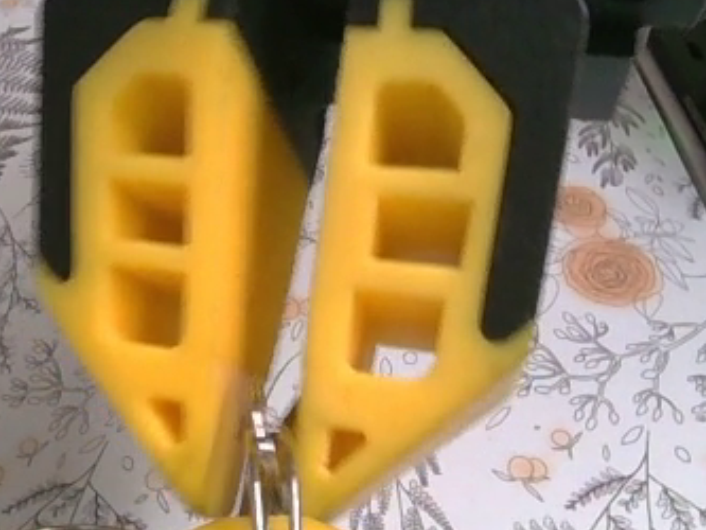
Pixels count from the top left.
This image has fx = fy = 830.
Relative to the camera, the spot at pixel (x=598, y=382) sits at a depth of 33.3 cm.
In this image, the depth of the spot at pixel (x=372, y=128) is roughly 9.5 cm.
Relative to the camera, the spot at pixel (x=403, y=43) sits at a depth of 9.4 cm.
